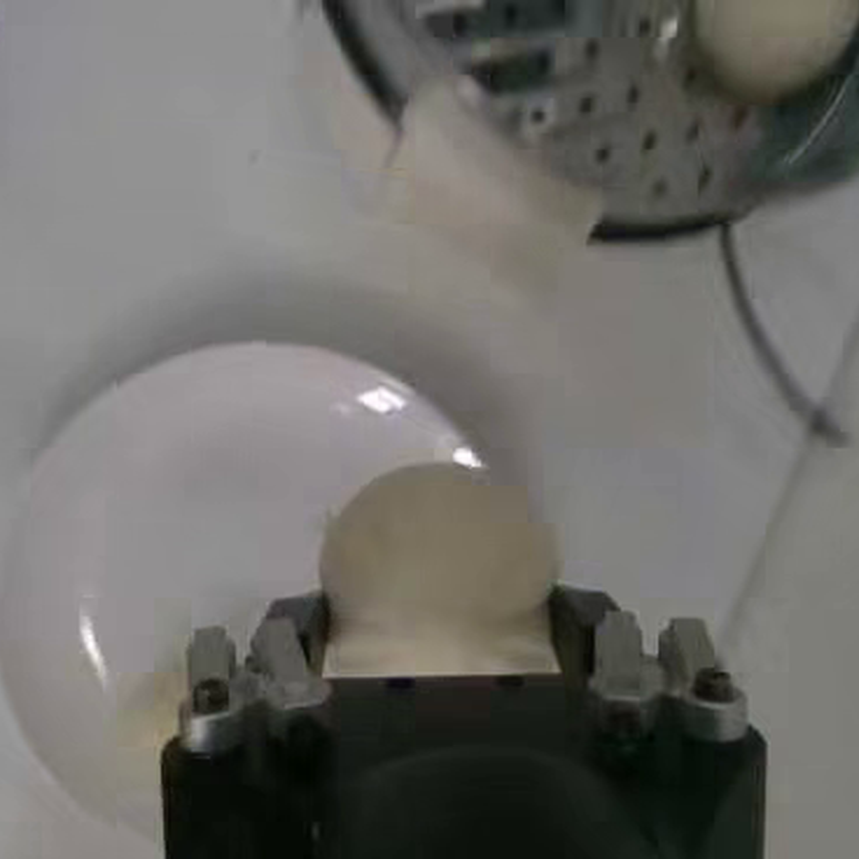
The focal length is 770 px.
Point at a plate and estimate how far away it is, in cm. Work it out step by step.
Location: (138, 561)
Opposite edges: (23, 728), (347, 360)
Size in pixels = sqrt((347 - 23)^2 + (728 - 360)^2) = 490 px
True size ≈ 28.4 cm
Depth = focal length * true size / size in pixels = 770 * 28.4 / 490 = 44.6 cm
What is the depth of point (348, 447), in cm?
48.2
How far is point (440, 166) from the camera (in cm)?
29.4
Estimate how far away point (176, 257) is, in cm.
46.0
